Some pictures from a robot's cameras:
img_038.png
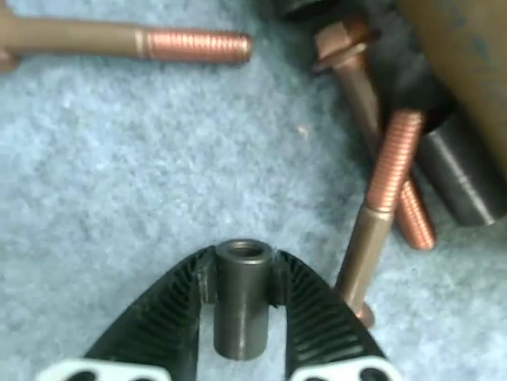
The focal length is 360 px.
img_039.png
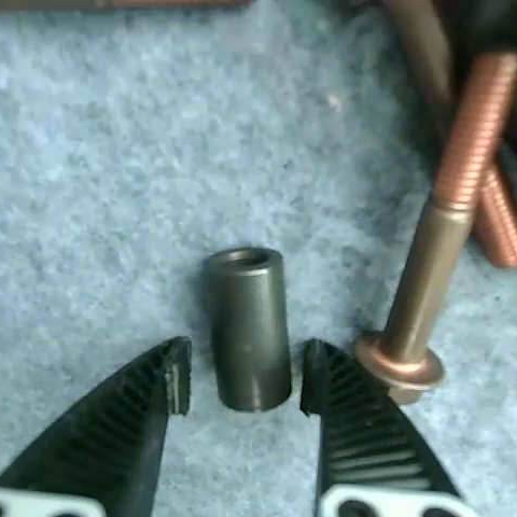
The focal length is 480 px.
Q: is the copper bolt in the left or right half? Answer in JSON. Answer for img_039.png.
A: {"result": "right"}
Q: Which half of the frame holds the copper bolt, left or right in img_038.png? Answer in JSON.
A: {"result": "right"}
